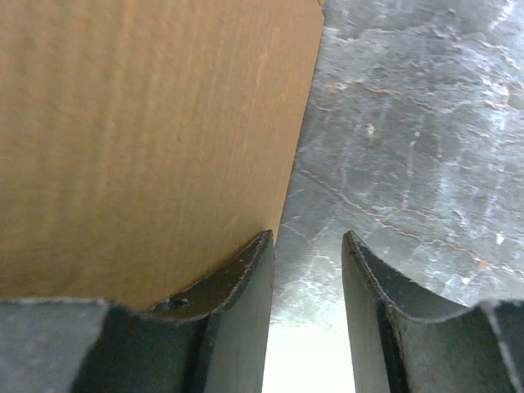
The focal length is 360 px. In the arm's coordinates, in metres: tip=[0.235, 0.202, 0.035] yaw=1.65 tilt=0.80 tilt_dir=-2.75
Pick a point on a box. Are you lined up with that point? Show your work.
Box: pixel (135, 98)
Where the gripper would land if lowered straight down: (324, 224)
Gap right in the image ≈ -0.006 m
Gap up in the image ≈ 0.047 m
Image right, in the arm's axes = (cos(yaw), sin(yaw)) = (cos(1.65), sin(1.65)) = (-0.079, 0.997)
Image up, in the arm's axes = (-sin(yaw), cos(yaw)) = (-0.997, -0.079)
Move = gap right * image right + gap up * image up = -0.006 * (-0.079, 0.997) + 0.047 * (-0.997, -0.079) = (-0.046, -0.010) m
Target = tip + move = (0.235, 0.202) + (-0.046, -0.010) = (0.189, 0.192) m
Distance to move = sqrt((-0.046)^2 + (-0.010)^2) = 0.047 m
Lined up (within 0.02 m)? 0.047 >= 0.02, so no
